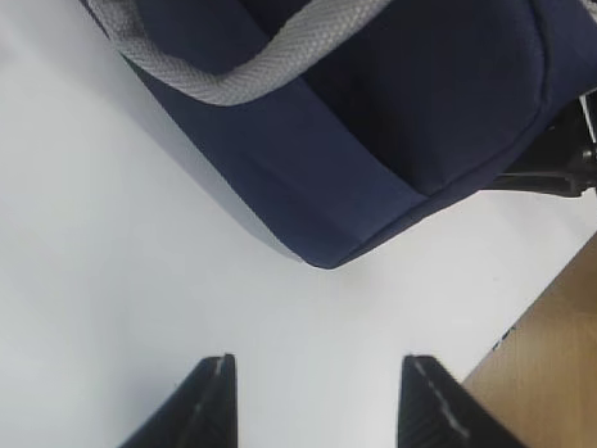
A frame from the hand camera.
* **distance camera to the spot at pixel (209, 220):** 34.4 centimetres.
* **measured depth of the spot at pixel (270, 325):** 34.2 centimetres.
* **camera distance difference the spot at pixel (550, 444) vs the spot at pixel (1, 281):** 108.1 centimetres.
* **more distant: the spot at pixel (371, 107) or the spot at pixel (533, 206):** The spot at pixel (533, 206).
